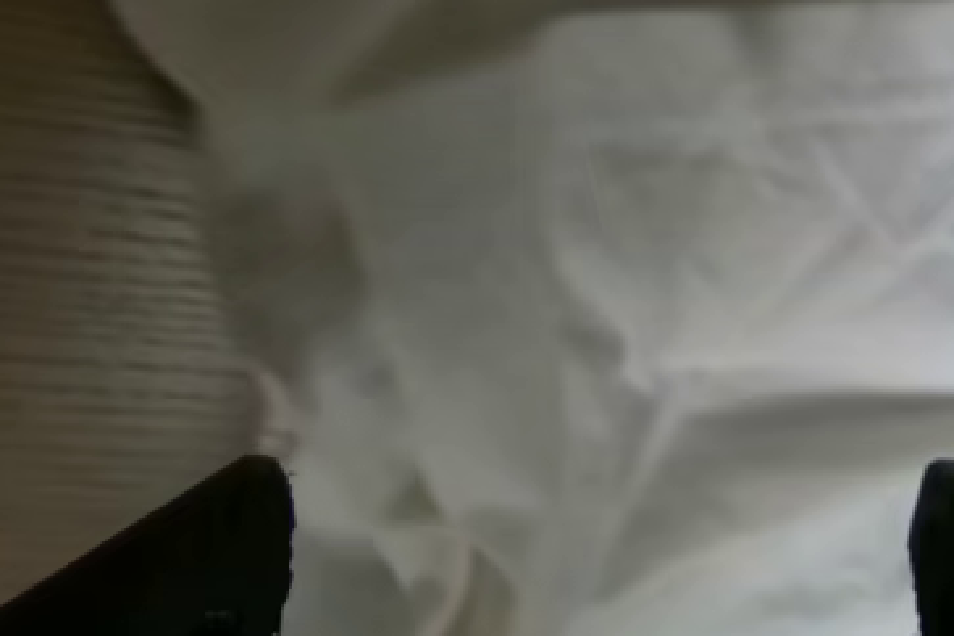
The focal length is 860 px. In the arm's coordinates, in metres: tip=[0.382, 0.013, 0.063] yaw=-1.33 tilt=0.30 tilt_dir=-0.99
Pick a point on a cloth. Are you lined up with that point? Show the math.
Cloth: at (760, 185)
Where the gripper would land: (476, 244)
Offset right in the image ≈ 0.057 m
Offset up in the image ≈ 0.008 m
Image right, in the arm's axes = (cos(yaw), sin(yaw)) = (cos(-1.33), sin(-1.33)) = (0.238, -0.971)
Image up, in the arm's axes = (-sin(yaw), cos(yaw)) = (0.971, 0.238)
Move = offset right × image right + offset up × image up = 0.057 × (0.238, -0.971) + 0.008 × (0.971, 0.238) = (0.021, -0.053) m
Target = tip + move = (0.382, 0.013) + (0.021, -0.053) = (0.403, -0.040) m
Length of the move = √(0.021² + (-0.053)²) = 0.057 m
Lined up (within 0.02 m)? 0.057 ≥ 0.02, so no
